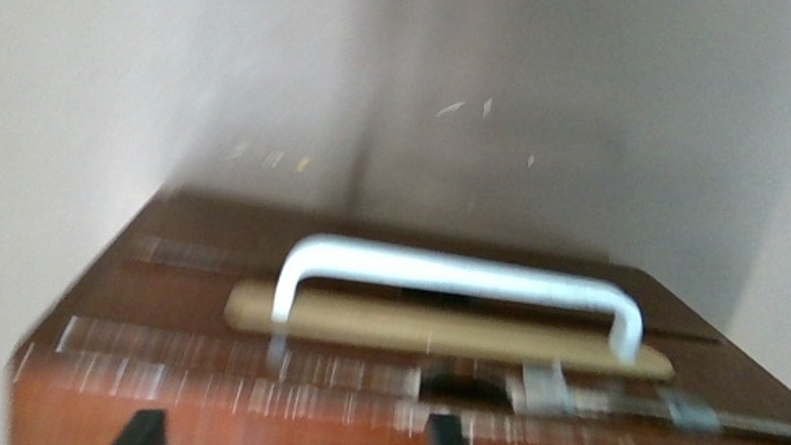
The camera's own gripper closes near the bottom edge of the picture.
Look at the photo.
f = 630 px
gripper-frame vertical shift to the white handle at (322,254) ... 0.031 meters up
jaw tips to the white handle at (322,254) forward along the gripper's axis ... 0.108 meters
